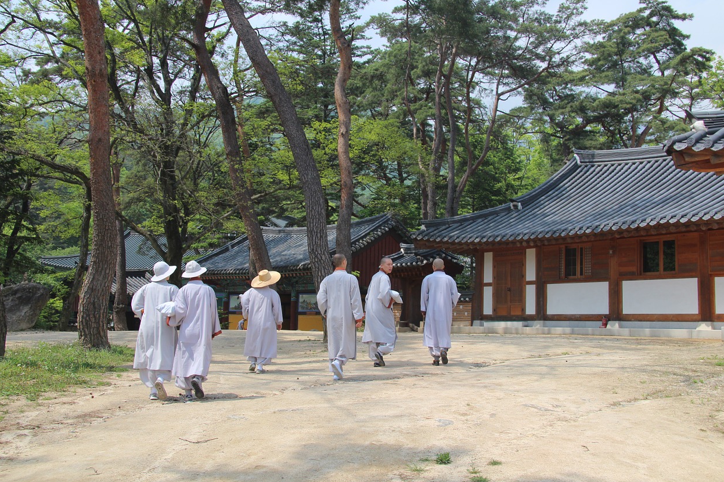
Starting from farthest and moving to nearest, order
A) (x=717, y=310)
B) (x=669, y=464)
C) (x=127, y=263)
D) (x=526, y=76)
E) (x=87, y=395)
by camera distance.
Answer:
(x=127, y=263) → (x=526, y=76) → (x=717, y=310) → (x=87, y=395) → (x=669, y=464)

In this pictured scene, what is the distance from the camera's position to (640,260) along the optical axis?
1574 cm

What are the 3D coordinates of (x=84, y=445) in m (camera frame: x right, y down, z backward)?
(-2.12, 1.57, -4.84)

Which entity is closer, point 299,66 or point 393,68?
point 299,66

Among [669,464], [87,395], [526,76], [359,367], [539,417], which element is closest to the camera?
[669,464]

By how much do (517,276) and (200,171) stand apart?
10460 millimetres

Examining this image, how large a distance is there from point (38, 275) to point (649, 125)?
2606cm

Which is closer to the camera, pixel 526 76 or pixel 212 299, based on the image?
pixel 212 299

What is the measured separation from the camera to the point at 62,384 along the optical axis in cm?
754

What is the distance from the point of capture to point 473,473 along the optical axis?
390 cm

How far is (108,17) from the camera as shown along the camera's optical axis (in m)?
19.5

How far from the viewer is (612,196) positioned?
57.3 feet

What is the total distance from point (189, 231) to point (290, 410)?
2339cm

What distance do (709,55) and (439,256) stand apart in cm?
1448

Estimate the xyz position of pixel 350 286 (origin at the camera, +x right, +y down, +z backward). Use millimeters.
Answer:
(-149, 619, -8530)

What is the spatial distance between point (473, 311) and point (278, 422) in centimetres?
1430

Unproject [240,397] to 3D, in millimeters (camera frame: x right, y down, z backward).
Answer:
(-1346, 1724, -6981)

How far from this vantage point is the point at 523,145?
45.8 metres

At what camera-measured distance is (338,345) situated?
824 centimetres

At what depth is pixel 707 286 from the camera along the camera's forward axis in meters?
14.5

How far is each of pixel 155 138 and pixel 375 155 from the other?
7536mm

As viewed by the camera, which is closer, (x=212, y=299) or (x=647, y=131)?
(x=212, y=299)

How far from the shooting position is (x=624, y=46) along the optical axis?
94.1 ft
